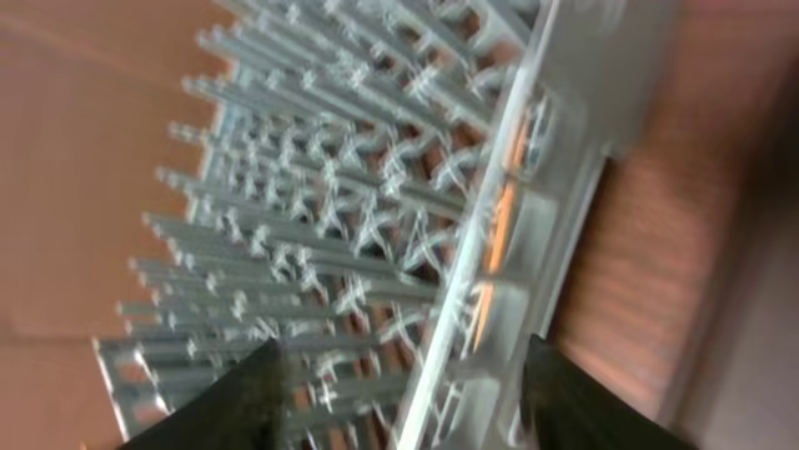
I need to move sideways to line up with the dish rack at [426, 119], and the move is 2.0 cm to the right.
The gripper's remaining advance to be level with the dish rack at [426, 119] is 21.8 cm.
